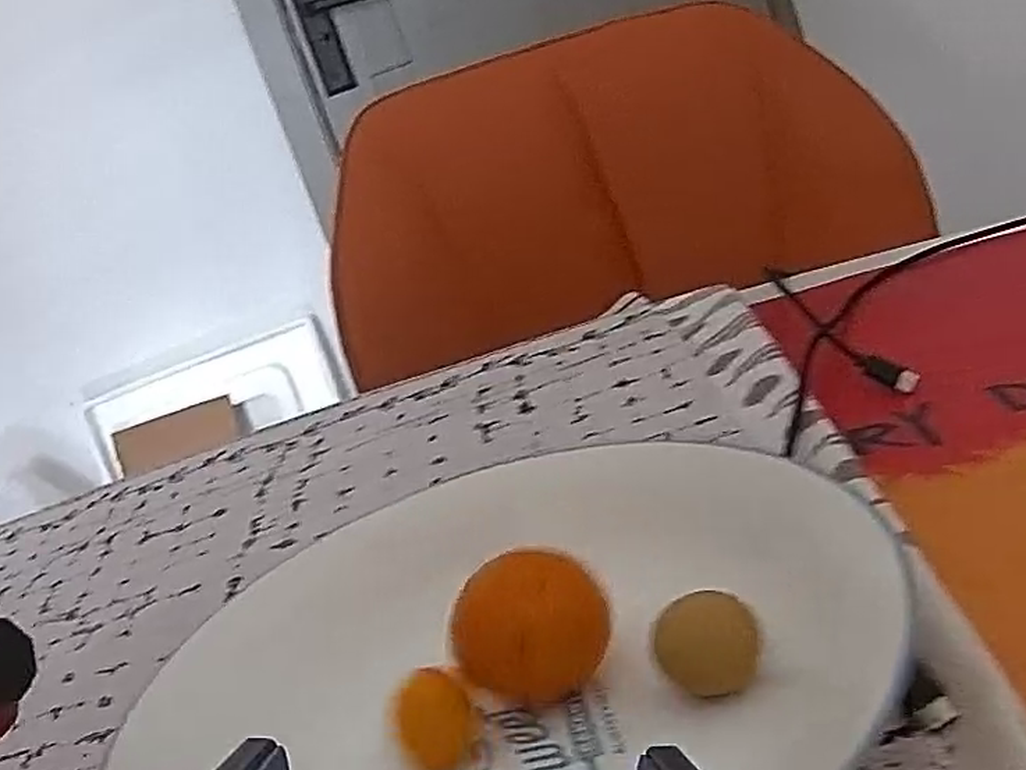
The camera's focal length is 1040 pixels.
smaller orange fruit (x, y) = column 433, row 710
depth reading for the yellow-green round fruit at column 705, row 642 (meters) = 0.249
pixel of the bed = No bed in view.
